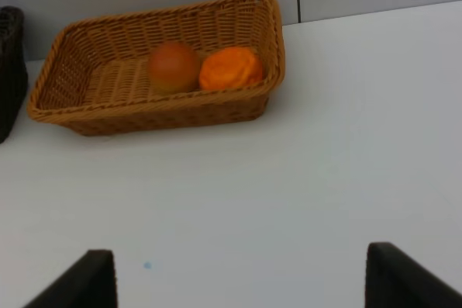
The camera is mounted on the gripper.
the tan basket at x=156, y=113 left-right relation to gripper: left
fingertip approach distance the orange: 41.2 cm
